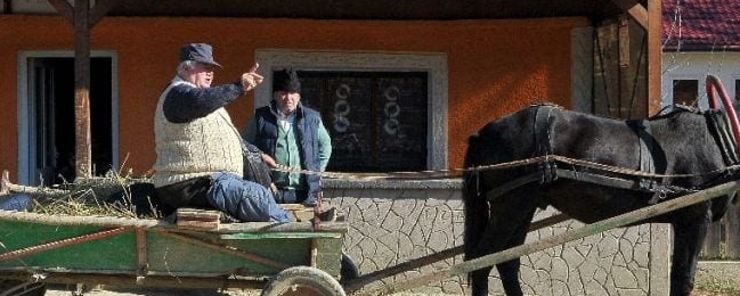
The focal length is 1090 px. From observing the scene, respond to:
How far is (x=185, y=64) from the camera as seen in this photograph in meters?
6.23

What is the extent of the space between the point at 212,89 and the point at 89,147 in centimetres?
323

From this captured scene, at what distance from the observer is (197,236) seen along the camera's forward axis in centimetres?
607

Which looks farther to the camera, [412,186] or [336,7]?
[336,7]

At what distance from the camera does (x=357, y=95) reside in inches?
417

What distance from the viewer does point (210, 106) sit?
19.4 feet

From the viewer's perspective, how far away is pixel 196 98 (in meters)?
5.93

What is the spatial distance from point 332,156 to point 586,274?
9.94ft

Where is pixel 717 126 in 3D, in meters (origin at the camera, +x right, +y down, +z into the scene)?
(2.09, -0.13, 6.64)

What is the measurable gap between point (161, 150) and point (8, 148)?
15.0ft

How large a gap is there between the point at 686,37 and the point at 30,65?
12.2 meters

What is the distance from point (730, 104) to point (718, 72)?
43.6 ft

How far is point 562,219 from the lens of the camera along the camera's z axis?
22.6 feet

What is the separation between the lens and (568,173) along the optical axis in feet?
21.2

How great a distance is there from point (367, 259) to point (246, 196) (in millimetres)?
2699

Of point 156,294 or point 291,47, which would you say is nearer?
point 156,294

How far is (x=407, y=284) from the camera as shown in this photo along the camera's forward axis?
618cm

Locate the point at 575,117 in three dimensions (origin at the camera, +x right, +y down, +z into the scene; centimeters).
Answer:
(124, -18, 666)

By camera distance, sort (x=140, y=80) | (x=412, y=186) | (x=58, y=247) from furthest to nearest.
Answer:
(x=140, y=80), (x=412, y=186), (x=58, y=247)

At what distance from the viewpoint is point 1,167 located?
10227mm

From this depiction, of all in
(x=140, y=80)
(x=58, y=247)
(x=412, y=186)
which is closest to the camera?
(x=58, y=247)

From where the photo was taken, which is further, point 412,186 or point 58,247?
point 412,186

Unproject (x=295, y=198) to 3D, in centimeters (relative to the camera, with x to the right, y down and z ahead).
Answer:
(-51, 35, 754)
